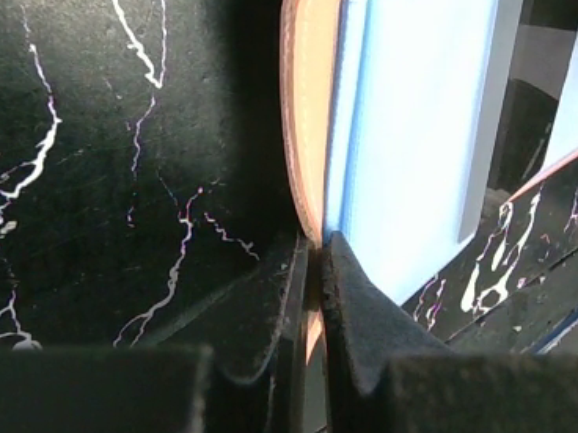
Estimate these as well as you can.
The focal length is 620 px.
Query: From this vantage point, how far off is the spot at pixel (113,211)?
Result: 0.117 m
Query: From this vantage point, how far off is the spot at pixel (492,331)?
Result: 0.296 m
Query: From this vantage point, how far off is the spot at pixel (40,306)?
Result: 0.118 m
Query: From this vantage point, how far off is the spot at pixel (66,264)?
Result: 0.117 m
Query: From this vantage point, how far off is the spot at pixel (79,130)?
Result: 0.104 m
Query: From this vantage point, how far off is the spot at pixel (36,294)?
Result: 0.116 m
